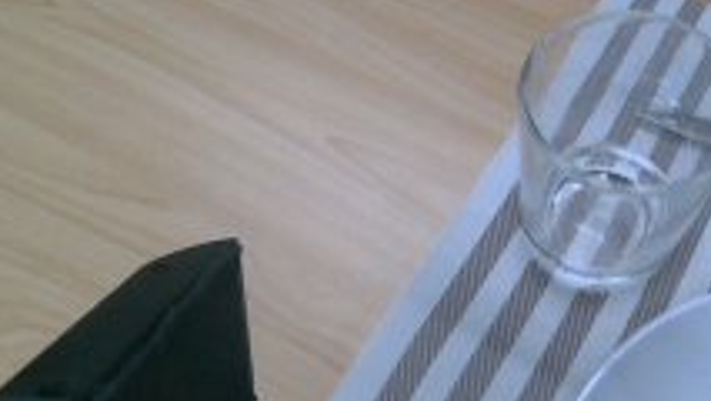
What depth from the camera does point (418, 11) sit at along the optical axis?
36.7cm

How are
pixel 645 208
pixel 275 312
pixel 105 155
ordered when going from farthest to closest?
pixel 105 155 → pixel 275 312 → pixel 645 208

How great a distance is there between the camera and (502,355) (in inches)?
10.58

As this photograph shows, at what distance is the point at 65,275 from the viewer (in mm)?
316

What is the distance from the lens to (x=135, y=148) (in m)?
0.346

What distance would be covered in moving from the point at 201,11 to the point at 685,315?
10.84 inches

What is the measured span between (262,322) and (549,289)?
11.3 centimetres

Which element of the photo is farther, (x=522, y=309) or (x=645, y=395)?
(x=522, y=309)

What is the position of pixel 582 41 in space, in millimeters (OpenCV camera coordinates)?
(80, -56, 248)

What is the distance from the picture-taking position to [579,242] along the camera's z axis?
0.249 m

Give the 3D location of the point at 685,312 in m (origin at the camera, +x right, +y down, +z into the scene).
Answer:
(0.120, 0.041, 0.247)

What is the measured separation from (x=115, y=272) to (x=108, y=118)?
0.266 ft

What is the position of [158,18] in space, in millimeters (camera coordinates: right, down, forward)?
(-96, -91, 387)

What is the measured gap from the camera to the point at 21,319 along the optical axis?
30.8 centimetres

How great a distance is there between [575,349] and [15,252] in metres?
0.232

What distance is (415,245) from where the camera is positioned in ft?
0.981

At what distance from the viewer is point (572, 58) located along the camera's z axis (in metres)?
0.254

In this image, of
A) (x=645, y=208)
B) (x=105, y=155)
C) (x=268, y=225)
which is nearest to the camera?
(x=645, y=208)

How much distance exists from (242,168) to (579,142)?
0.147 m

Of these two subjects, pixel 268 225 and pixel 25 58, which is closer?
pixel 268 225

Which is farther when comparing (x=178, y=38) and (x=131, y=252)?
(x=178, y=38)

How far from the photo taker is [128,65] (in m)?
0.373

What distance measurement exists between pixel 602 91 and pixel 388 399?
0.143 metres
